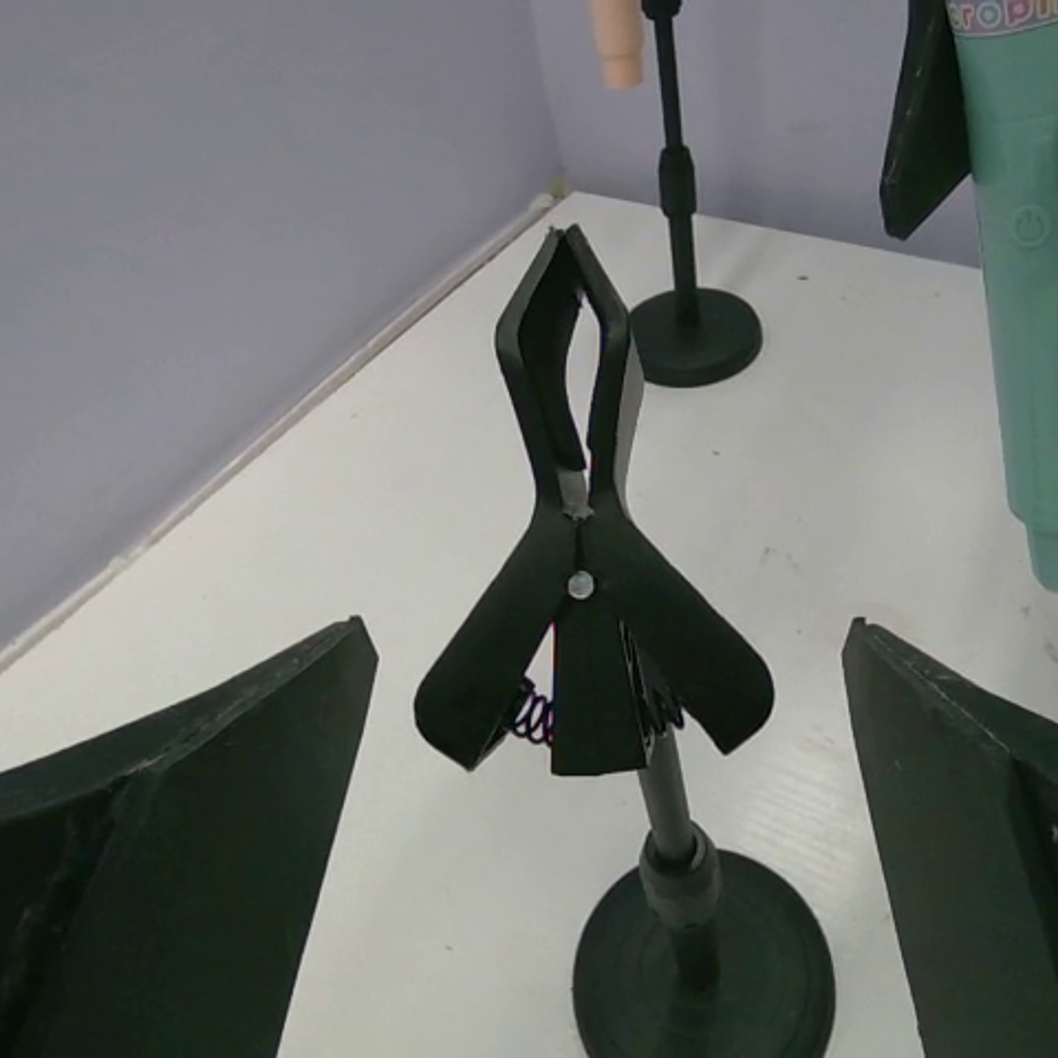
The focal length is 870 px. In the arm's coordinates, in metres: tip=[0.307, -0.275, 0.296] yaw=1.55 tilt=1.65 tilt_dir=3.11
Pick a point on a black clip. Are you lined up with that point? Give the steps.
Black clip: at (585, 578)
Spot straight below the gripper: (605, 648)
Gap right in the image ~ 0.001 m
Gap up in the image ~ -0.010 m (measured in the arm's xy plane; from this camera angle, the point appears above the landing spot)
Image right, in the arm's axes = (cos(yaw), sin(yaw)) = (cos(1.55), sin(1.55)) = (0.021, 1.000)
Image up, in the arm's axes = (-sin(yaw), cos(yaw)) = (-1.000, 0.021)
Move = gap right * image right + gap up * image up = 0.001 * (0.021, 1.000) + (-0.010) * (-1.000, 0.021) = (0.010, 0.001) m
Goal = tip + move = (0.307, -0.275) + (0.010, 0.001) = (0.317, -0.274) m
Distance to move = sqrt(0.010**2 + 0.001**2) = 0.010 m
Lined up (within 0.02 m)? 0.010 < 0.02, so yes
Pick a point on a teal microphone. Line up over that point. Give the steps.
Teal microphone: at (1030, 54)
Spot straight below the gripper: (605, 648)
Gap right in the image ~ 0.092 m
Gap up in the image ~ 0.097 m
Image right, in the arm's axes = (cos(yaw), sin(yaw)) = (cos(1.55), sin(1.55)) = (0.021, 1.000)
Image up, in the arm's axes = (-sin(yaw), cos(yaw)) = (-1.000, 0.021)
Move = gap right * image right + gap up * image up = 0.092 * (0.021, 1.000) + 0.097 * (-1.000, 0.021) = (-0.095, 0.094) m
Goal = tip + move = (0.307, -0.275) + (-0.095, 0.094) = (0.212, -0.181) m
Distance to move = sqrt((-0.095)**2 + 0.094**2) = 0.134 m
Lined up before the move (within 0.02 m)? 0.134 >= 0.02, so no
